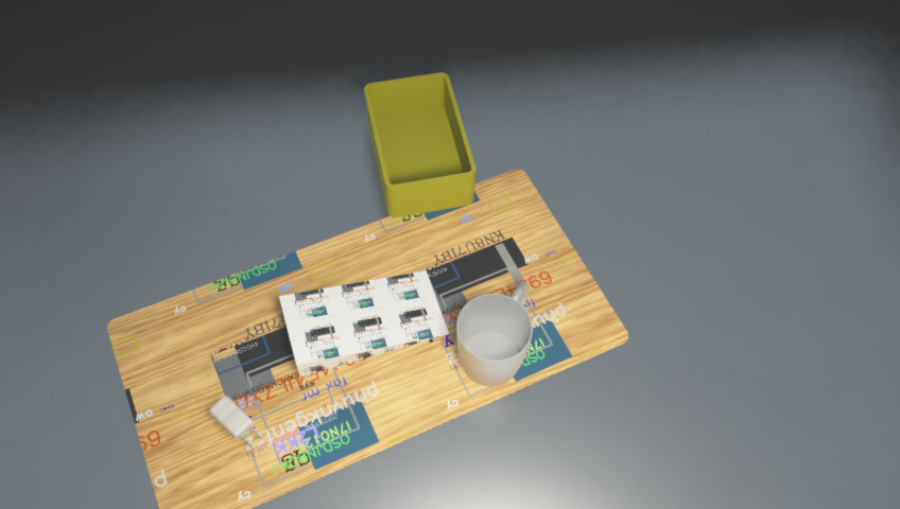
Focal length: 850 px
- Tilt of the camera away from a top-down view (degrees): 31
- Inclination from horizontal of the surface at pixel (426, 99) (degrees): 90
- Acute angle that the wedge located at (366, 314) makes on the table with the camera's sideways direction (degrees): 18
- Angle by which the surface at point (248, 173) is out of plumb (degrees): 90
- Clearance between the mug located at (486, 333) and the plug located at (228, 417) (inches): 8.7
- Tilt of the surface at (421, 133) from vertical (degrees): 90
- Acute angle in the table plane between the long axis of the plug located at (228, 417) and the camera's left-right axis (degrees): 42
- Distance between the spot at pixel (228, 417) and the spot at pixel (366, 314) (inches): 7.2
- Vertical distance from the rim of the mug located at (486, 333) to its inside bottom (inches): 2.9
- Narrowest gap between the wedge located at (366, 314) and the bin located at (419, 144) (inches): 3.2
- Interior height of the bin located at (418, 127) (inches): 2.2
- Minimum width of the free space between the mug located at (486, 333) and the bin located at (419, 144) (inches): 6.0
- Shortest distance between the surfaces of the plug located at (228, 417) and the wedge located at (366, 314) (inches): 2.7
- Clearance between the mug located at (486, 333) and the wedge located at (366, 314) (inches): 0.9
